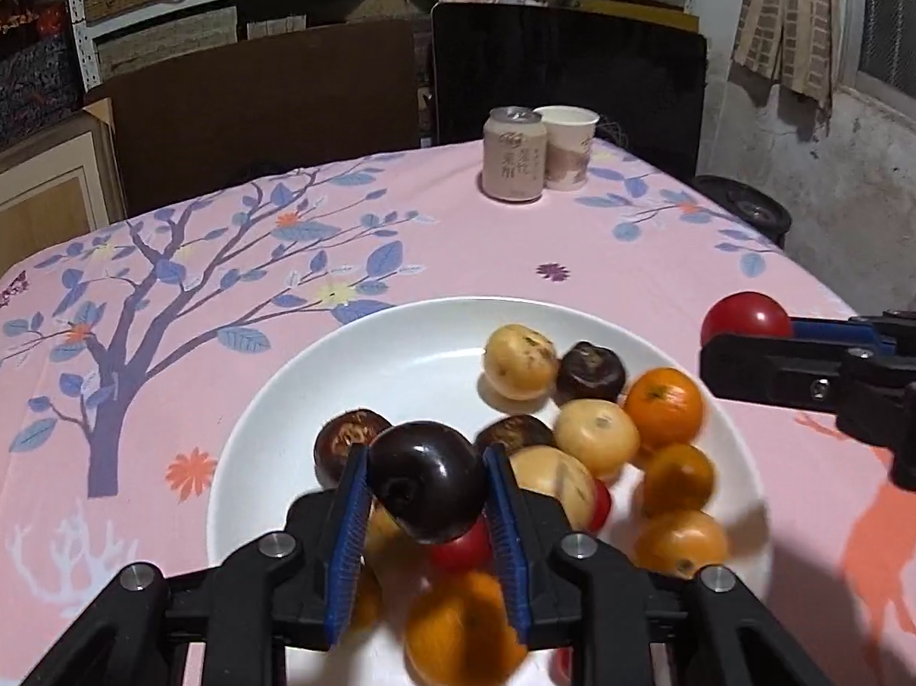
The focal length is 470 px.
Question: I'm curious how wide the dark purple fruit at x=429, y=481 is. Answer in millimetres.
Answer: 32mm

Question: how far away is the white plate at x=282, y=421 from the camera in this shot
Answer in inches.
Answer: 8.9in

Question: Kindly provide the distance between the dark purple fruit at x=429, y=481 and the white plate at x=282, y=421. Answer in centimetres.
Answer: 14.3cm

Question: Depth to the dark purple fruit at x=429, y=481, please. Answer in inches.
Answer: 4.1in

